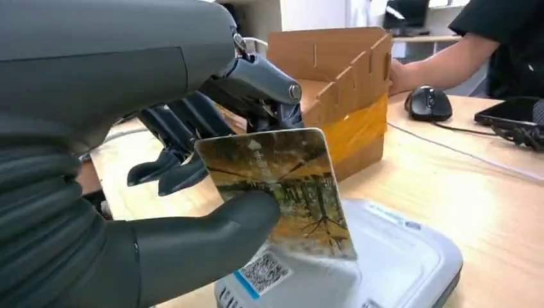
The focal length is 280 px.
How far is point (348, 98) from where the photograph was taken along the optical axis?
26.5cm

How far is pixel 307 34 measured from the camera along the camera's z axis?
14.26 inches

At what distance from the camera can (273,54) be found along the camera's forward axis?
0.429 m

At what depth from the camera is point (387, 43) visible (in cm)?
27.9

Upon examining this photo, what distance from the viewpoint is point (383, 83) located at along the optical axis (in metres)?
0.293

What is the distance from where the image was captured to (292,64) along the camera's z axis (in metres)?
0.406
